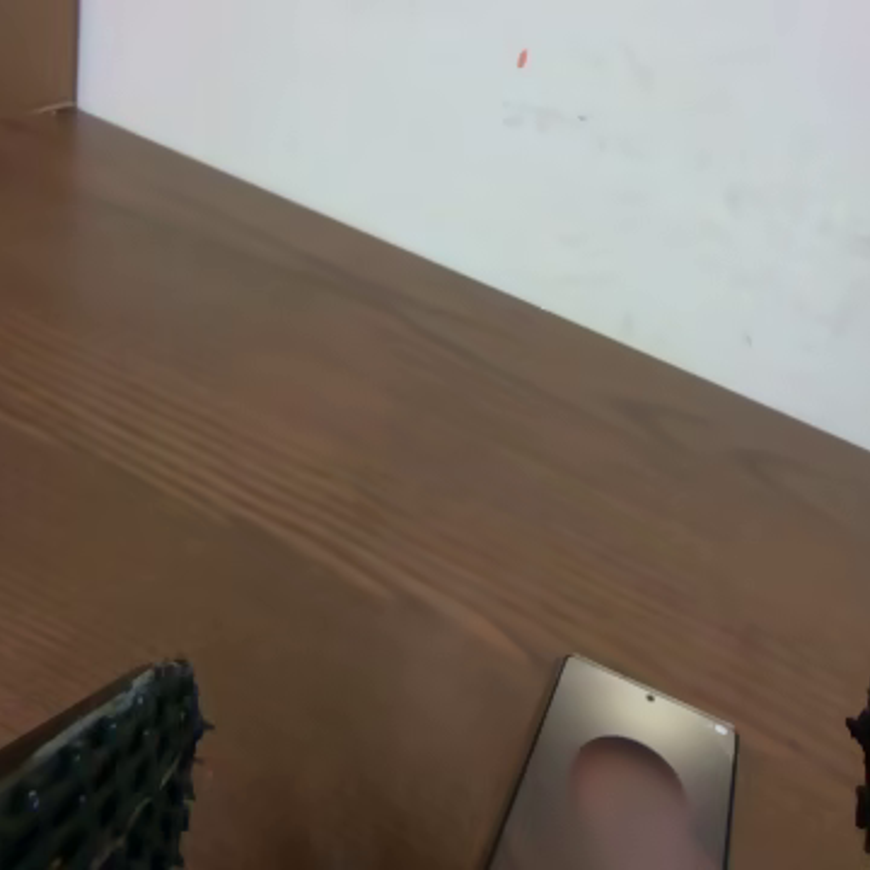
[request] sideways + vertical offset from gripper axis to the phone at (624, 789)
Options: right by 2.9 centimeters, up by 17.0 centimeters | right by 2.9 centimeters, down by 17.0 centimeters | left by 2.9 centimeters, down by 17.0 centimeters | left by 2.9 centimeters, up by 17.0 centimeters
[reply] right by 2.9 centimeters, down by 17.0 centimeters
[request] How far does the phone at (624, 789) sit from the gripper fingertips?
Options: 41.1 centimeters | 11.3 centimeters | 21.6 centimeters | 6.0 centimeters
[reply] 21.6 centimeters
